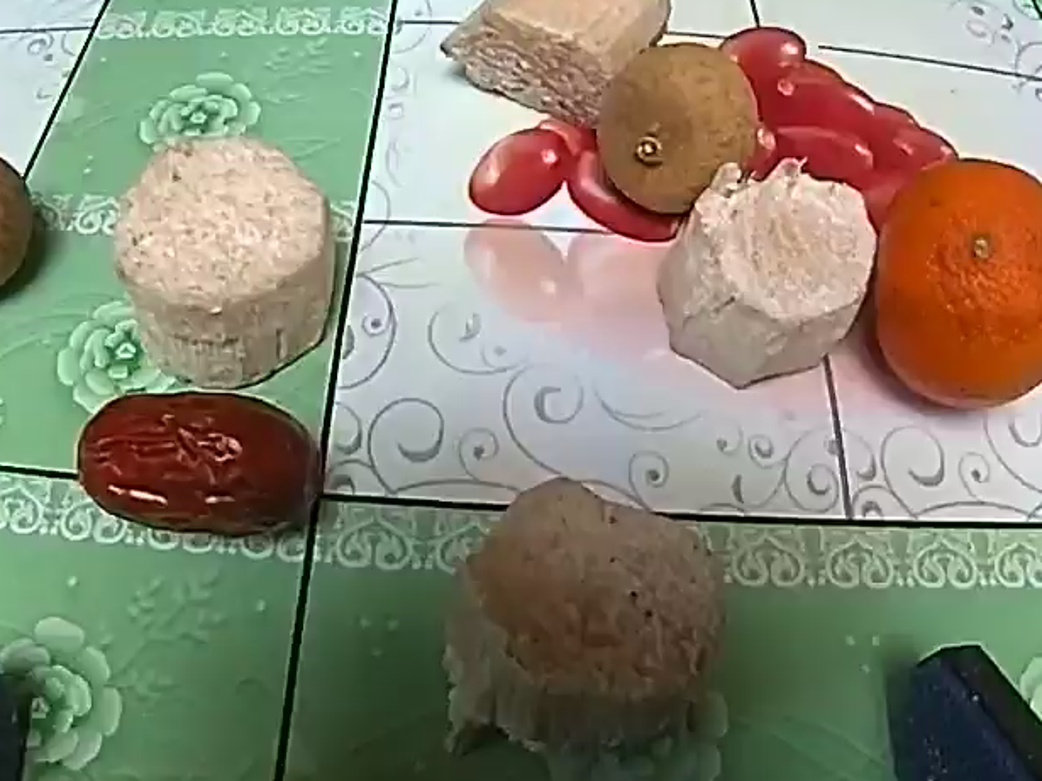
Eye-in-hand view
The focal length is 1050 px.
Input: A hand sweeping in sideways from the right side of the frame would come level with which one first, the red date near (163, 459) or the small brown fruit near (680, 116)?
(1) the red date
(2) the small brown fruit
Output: 2
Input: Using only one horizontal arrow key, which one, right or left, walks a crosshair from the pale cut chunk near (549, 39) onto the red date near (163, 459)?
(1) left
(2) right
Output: 1
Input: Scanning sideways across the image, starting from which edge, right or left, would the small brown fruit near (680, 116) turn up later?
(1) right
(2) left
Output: 2
